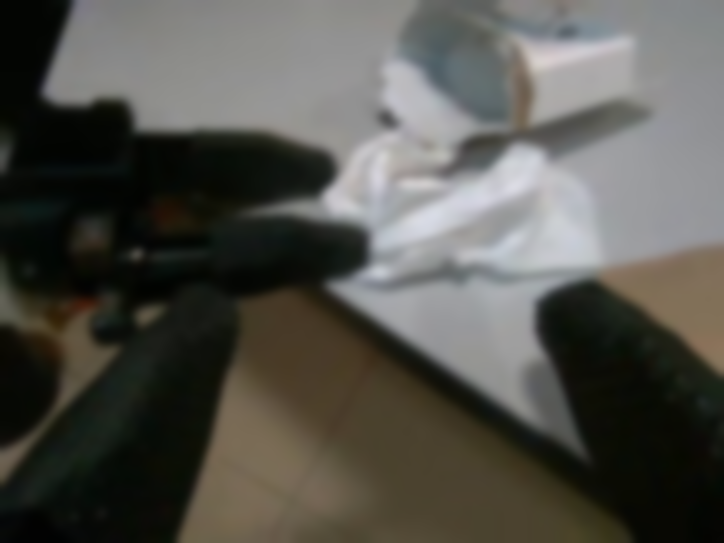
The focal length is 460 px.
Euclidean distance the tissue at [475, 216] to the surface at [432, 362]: 4.8 cm
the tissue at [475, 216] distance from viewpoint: 14.4 cm
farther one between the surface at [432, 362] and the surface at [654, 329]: the surface at [432, 362]
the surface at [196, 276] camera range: 13.8 cm
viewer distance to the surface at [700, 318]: 12.5 cm
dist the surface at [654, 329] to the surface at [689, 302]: 7.5 cm
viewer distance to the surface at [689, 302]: 13.0 cm
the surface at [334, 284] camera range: 15.1 cm
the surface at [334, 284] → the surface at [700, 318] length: 10.6 cm
